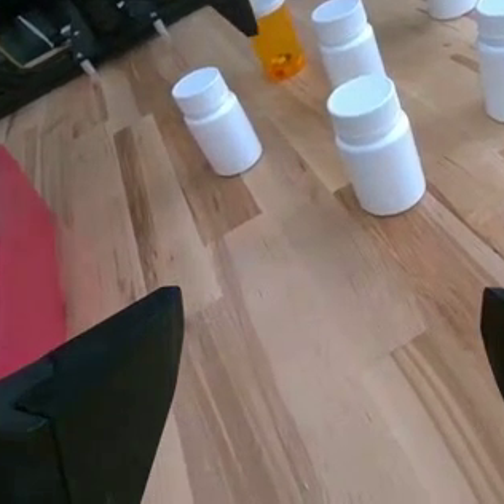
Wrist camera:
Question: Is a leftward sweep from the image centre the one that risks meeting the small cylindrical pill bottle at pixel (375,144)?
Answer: No

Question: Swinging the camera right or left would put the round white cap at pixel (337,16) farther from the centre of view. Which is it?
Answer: Left

